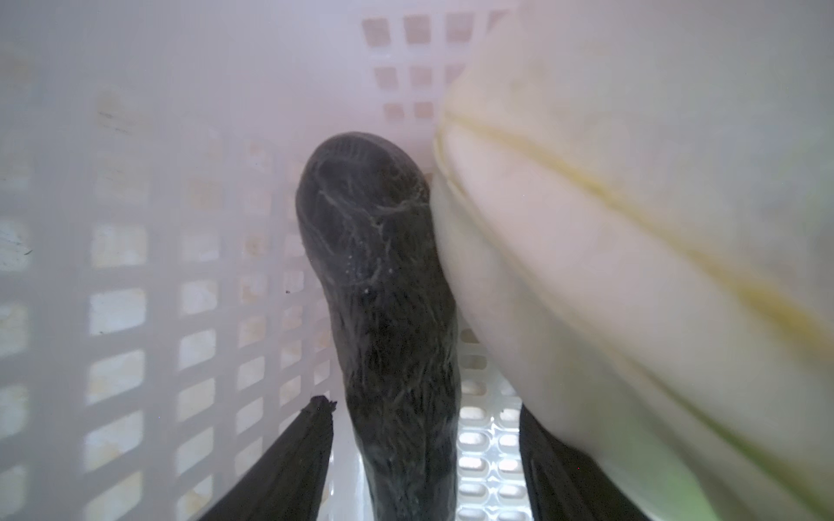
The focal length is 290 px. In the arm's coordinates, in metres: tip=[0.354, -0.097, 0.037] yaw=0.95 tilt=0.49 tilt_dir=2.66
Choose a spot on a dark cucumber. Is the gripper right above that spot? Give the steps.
Dark cucumber: pixel (383, 270)
Where the gripper would land: (419, 415)
Error right in the picture ≈ -0.009 m
Error up in the picture ≈ 0.045 m
Picture right, in the arm's axes = (cos(yaw), sin(yaw)) = (cos(0.95), sin(0.95)) = (0.582, 0.813)
Picture up, in the arm's axes = (-sin(yaw), cos(yaw)) = (-0.813, 0.582)
Move = error right × picture right + error up × picture up = -0.009 × (0.582, 0.813) + 0.045 × (-0.813, 0.582) = (-0.042, 0.019) m
Target = tip + move = (0.354, -0.097) + (-0.042, 0.019) = (0.312, -0.078) m
Distance to move = √((-0.042)² + 0.019²) = 0.046 m
Lined up (within 0.02 m)? 0.046 ≥ 0.02, so no
